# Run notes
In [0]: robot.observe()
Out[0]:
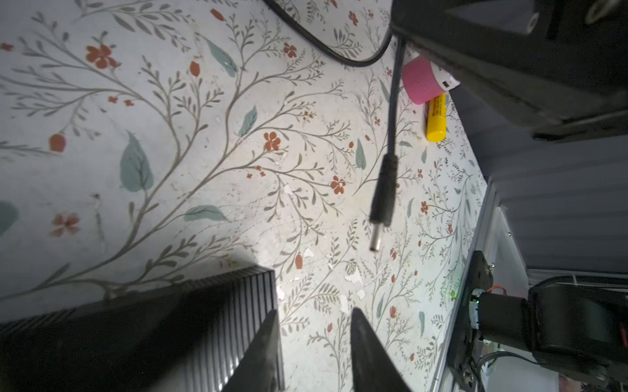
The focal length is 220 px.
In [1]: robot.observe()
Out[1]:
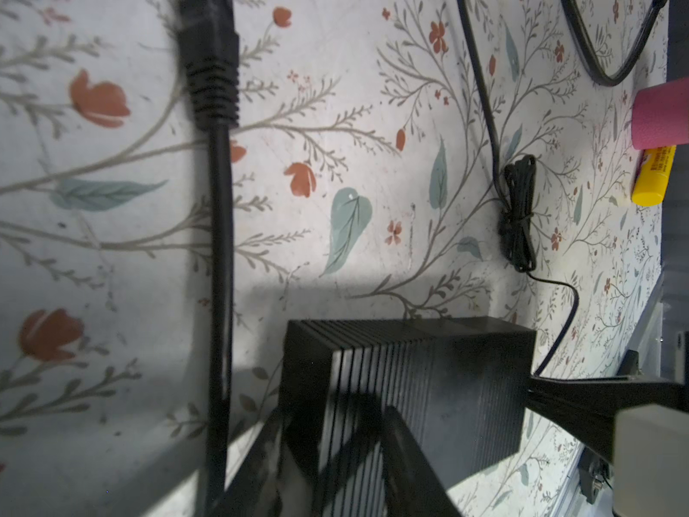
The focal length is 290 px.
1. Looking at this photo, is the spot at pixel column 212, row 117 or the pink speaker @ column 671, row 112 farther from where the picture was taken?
The pink speaker @ column 671, row 112 lies farther out.
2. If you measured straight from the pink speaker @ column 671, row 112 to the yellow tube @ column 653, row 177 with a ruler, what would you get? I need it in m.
About 0.067 metres.
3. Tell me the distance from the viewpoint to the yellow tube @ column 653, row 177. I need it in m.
That's 0.344 metres.
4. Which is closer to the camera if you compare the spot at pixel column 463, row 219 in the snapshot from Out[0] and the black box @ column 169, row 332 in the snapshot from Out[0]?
The black box @ column 169, row 332 in the snapshot from Out[0] is nearer.
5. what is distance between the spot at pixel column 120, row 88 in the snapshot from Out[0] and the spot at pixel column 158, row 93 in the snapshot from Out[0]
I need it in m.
Approximately 0.018 metres.
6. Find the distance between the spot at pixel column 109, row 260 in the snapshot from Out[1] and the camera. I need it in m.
Depth: 0.071 metres.
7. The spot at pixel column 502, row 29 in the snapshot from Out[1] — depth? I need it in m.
Around 0.166 metres.
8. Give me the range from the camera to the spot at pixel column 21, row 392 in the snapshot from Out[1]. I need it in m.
That's 0.063 metres.
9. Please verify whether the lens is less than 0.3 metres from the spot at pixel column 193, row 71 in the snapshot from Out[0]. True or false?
True.
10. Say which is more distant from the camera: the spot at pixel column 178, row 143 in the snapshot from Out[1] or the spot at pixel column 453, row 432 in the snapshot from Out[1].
The spot at pixel column 453, row 432 in the snapshot from Out[1] is the farther one.
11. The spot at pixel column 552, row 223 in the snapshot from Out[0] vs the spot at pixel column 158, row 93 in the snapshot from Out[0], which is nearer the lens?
It's the spot at pixel column 158, row 93 in the snapshot from Out[0].
